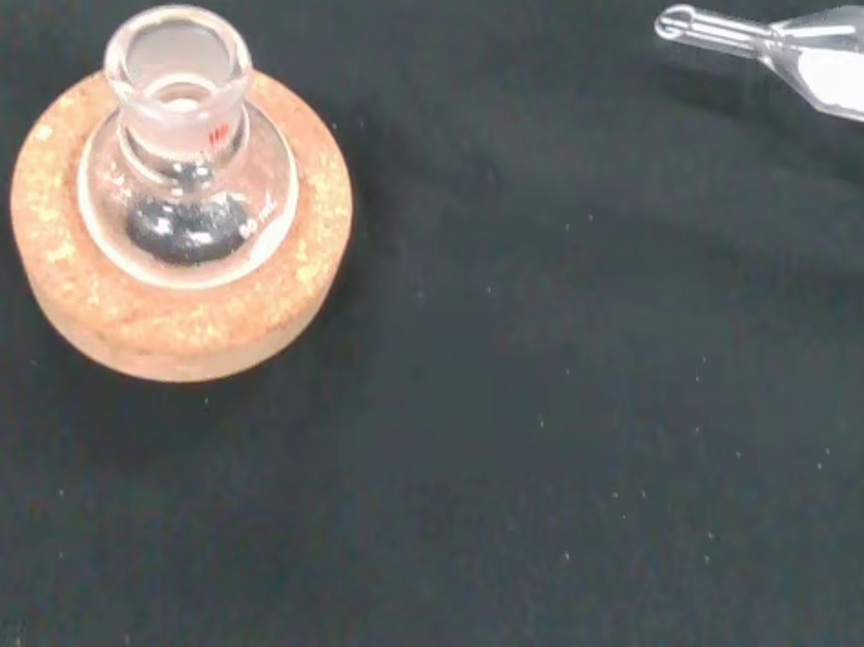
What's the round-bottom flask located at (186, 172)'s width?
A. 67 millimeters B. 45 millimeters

B.

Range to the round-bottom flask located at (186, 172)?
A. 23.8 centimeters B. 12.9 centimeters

A.

